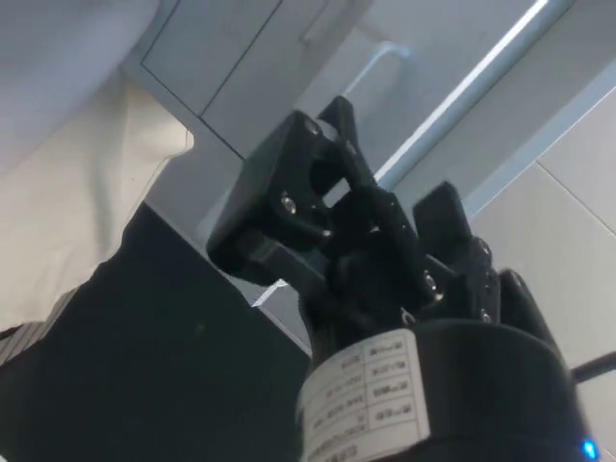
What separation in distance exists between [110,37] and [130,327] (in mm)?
884

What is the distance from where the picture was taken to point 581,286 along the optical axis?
140.6cm

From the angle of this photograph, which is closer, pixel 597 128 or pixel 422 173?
pixel 422 173

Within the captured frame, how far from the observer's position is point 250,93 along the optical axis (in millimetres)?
542

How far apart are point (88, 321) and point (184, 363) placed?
226 mm

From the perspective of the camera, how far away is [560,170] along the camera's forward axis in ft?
4.315

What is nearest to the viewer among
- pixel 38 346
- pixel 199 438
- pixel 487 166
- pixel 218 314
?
pixel 487 166

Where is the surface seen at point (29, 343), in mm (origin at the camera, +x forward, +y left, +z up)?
(1102, 523, -190)

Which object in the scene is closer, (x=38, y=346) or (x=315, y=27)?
(x=315, y=27)

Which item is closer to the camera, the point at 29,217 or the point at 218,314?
the point at 29,217

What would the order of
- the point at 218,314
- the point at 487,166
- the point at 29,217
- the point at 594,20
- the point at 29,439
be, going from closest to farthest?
1. the point at 594,20
2. the point at 487,166
3. the point at 29,217
4. the point at 29,439
5. the point at 218,314

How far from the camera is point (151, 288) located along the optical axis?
1.373 meters

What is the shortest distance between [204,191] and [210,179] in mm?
44

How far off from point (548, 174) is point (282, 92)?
38.35 inches

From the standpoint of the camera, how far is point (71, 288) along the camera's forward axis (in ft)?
3.329

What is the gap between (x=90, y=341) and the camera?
3.973 feet

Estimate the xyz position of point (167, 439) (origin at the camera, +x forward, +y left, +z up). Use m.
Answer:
(1.192, 0.286, -0.400)

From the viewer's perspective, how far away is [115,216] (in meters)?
0.861

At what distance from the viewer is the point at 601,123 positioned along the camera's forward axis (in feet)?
4.087

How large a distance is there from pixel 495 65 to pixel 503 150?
0.068 metres

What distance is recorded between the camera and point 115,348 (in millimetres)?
1234

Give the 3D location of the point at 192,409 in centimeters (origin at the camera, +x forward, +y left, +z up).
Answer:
(126.0, 25.2, -36.0)

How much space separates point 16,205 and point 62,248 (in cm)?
22.4
